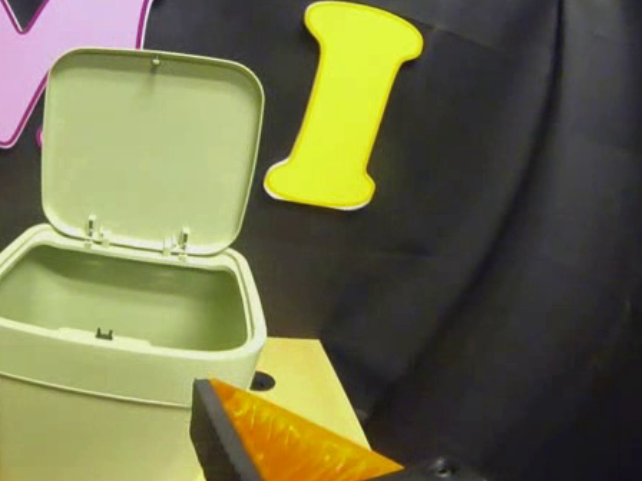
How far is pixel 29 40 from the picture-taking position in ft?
1.297

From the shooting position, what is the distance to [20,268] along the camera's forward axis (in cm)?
32.5

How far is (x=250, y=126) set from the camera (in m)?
0.372

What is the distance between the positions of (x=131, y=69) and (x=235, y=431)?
1.072ft

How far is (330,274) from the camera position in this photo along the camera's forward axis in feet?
2.253

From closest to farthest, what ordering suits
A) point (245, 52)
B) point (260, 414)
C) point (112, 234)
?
point (260, 414), point (112, 234), point (245, 52)

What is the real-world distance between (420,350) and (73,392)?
675mm

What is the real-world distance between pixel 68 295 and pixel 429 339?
0.611 m

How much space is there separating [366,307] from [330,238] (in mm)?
163

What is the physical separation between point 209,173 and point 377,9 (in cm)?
32.6

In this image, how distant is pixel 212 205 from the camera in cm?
39.5

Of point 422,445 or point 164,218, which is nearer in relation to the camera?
point 164,218

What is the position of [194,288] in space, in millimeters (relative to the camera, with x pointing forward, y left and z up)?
(429, 119, -52)

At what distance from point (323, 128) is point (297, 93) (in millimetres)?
57

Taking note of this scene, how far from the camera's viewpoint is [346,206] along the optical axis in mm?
625

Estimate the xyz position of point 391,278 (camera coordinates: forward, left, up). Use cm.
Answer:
(71.9, -11.5, -6.6)

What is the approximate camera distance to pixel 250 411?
0.425ft

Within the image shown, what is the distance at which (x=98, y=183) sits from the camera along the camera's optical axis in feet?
1.190

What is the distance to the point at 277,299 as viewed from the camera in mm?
694

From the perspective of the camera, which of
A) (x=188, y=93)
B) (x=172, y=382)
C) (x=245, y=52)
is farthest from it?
(x=245, y=52)

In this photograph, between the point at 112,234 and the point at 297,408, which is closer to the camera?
the point at 112,234

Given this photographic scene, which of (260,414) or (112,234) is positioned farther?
(112,234)

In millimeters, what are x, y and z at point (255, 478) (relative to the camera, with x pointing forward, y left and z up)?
(97, 8, -63)
